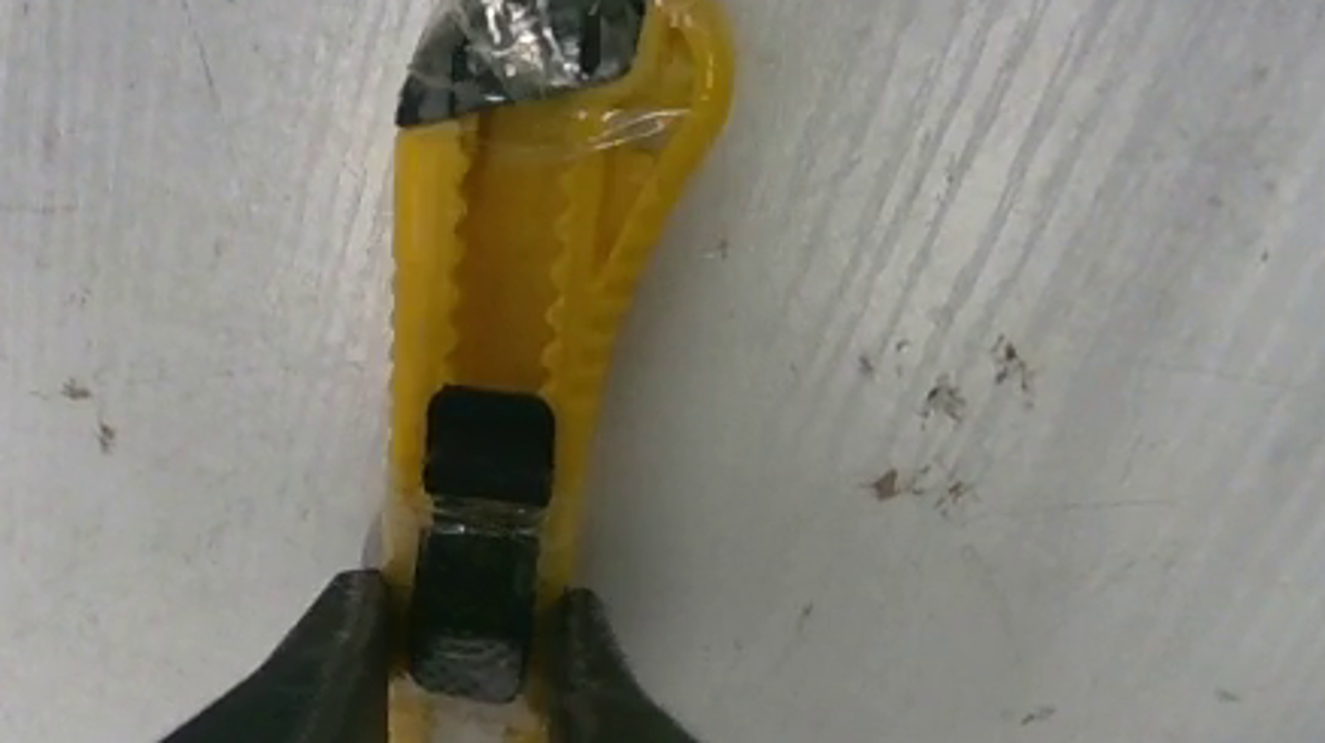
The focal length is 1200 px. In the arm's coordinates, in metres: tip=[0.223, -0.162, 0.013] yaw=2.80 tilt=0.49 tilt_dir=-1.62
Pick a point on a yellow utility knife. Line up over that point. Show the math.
Yellow utility knife: pixel (565, 98)
Spot straight below the gripper: (469, 614)
Gap right in the picture ≈ 0.011 m
Gap up in the picture ≈ 0.063 m
Picture right, in the arm's axes = (cos(yaw), sin(yaw)) = (cos(2.80), sin(2.80)) = (-0.942, 0.335)
Picture up, in the arm's axes = (-sin(yaw), cos(yaw)) = (-0.335, -0.942)
Move = gap right × picture right + gap up × picture up = 0.011 × (-0.942, 0.335) + 0.063 × (-0.335, -0.942) = (-0.031, -0.056) m
Goal = tip + move = (0.223, -0.162) + (-0.031, -0.056) = (0.192, -0.218) m
Distance to move = √((-0.031)² + (-0.056)²) = 0.064 m
Already lined up (within 0.02 m)? 0.064 ≥ 0.02, so no
